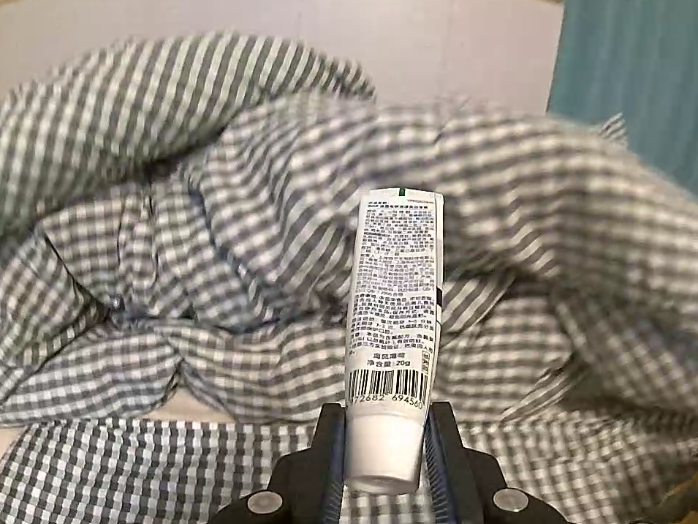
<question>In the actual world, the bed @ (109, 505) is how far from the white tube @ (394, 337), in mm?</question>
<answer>388 mm</answer>
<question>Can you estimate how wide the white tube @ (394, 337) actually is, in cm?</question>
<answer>2.7 cm</answer>
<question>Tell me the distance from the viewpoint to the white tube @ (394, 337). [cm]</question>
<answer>12.9 cm</answer>
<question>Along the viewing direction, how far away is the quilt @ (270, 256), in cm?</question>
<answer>38.3 cm</answer>
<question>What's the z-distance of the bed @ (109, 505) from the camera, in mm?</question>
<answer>343 mm</answer>
